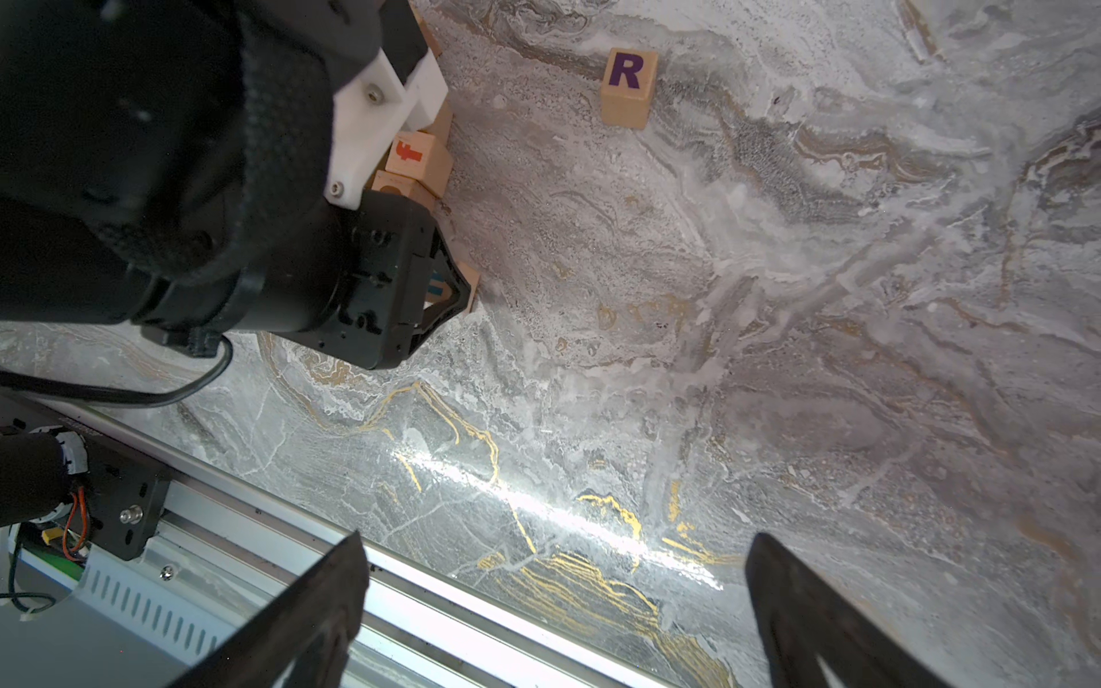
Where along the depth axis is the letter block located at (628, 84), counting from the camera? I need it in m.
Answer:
0.234 m
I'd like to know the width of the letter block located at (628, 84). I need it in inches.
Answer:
1.3 in
